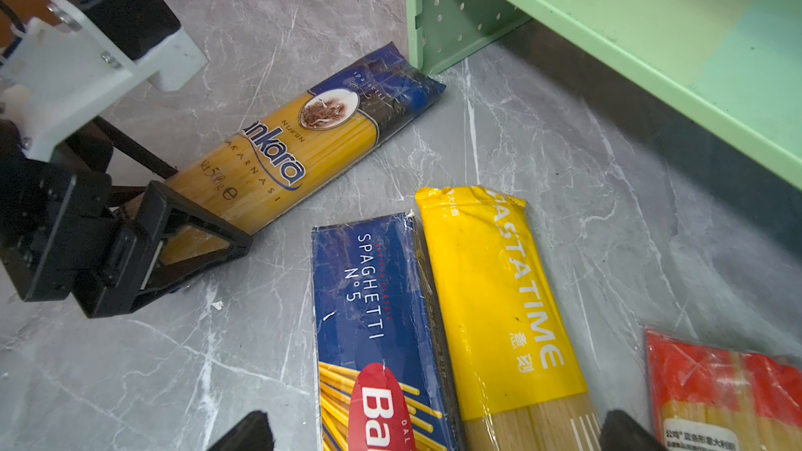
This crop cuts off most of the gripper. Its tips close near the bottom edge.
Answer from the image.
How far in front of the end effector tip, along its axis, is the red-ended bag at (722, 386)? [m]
0.074 metres.
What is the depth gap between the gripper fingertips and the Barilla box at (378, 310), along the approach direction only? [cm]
9.9 centimetres.
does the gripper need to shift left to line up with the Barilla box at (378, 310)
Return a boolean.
True
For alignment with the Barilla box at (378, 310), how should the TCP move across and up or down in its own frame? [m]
0.035 metres left and 0.040 metres down.
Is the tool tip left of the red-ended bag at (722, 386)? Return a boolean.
True
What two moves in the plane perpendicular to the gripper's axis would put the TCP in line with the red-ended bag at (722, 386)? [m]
0.168 metres right and 0.075 metres down.
